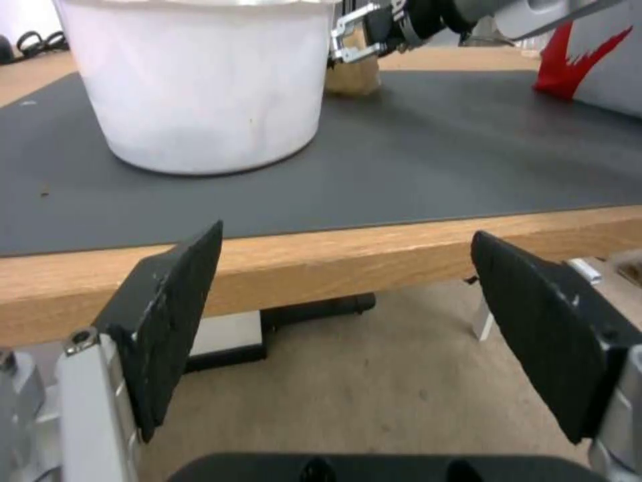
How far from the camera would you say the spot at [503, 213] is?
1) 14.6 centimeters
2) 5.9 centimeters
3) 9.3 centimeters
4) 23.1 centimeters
4
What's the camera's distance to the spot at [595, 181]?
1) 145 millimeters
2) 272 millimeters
2
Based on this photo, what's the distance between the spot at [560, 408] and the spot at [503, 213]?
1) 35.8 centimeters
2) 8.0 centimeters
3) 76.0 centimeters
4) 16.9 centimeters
4
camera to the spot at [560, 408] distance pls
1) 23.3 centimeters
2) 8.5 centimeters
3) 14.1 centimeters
2
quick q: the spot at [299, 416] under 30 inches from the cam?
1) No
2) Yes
1
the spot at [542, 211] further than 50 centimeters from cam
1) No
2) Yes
1
